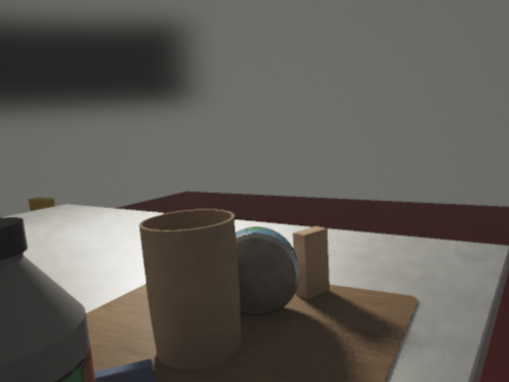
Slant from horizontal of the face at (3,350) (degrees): 55
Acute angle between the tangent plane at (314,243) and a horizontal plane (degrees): 90
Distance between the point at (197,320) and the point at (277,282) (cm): 11
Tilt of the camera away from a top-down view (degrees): 81
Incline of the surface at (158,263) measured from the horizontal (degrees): 90
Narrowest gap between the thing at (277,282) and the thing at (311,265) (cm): 1
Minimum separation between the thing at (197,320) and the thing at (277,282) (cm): 1
